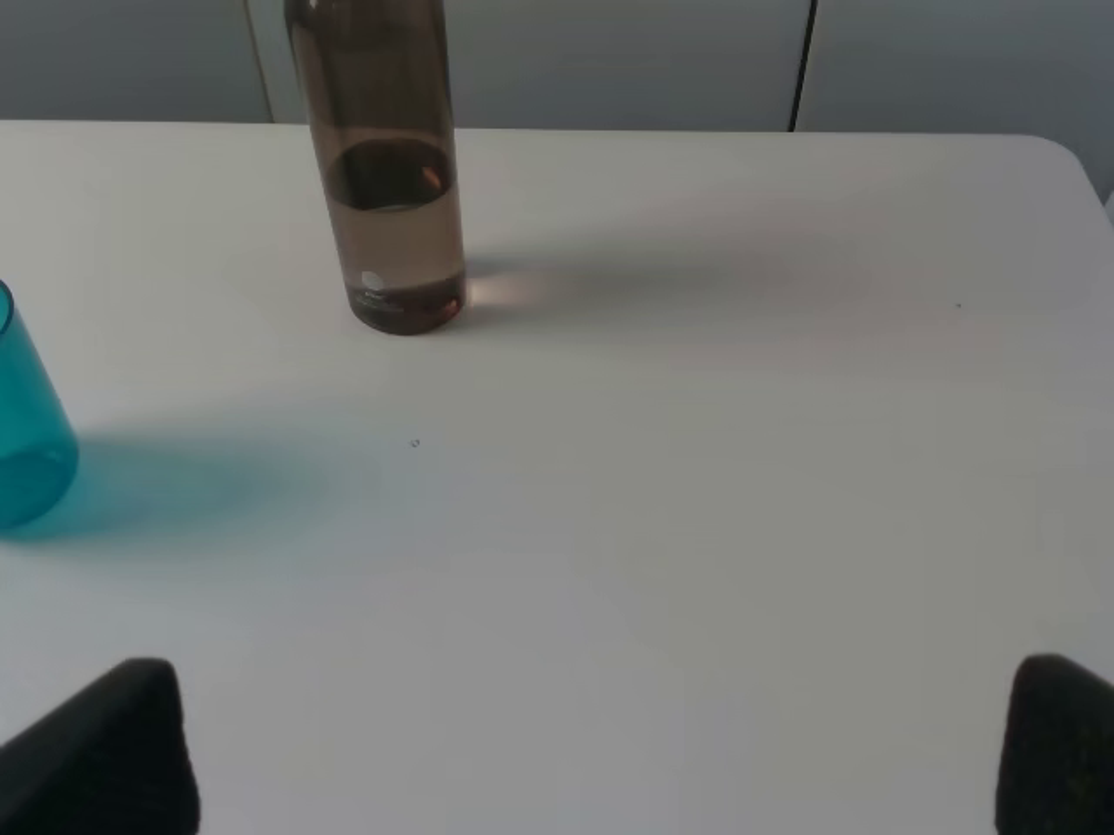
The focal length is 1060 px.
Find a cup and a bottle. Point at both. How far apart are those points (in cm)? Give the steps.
Cup: pixel (37, 435), depth ≈ 44.2 cm
Bottle: pixel (369, 56), depth ≈ 43.6 cm
Offset across the image ≈ 20.8 cm
Depth offset = 44.2 - 43.6 = 0.6 cm
Distance = sqrt(offset across the image^2 + depth offset^2) = sqrt(20.8^2 + 0.6^2) = 20.8 cm
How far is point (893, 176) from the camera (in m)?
0.645
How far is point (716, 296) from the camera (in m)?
0.570
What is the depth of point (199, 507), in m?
0.471
